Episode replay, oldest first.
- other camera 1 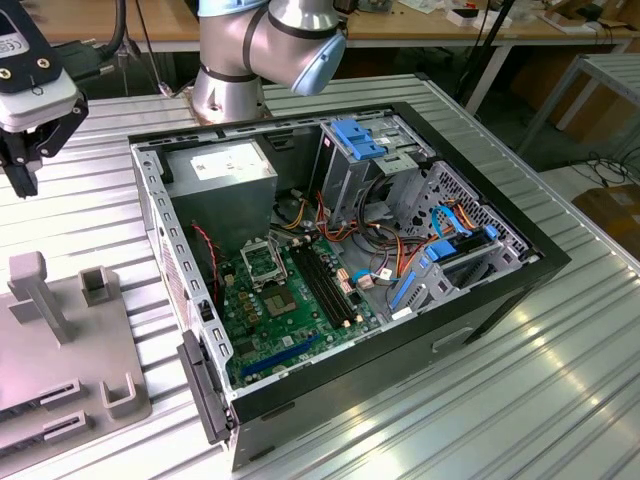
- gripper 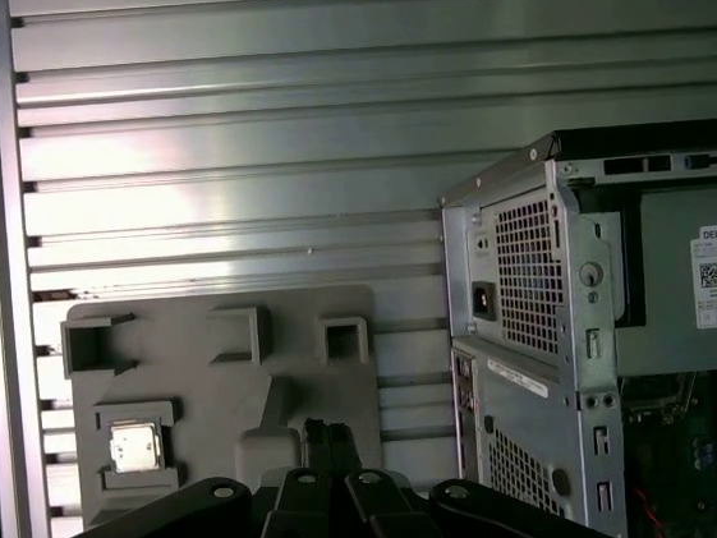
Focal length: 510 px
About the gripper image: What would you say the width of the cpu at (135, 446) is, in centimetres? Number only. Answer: 3.5
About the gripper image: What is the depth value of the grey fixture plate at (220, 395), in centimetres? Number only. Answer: 36.1
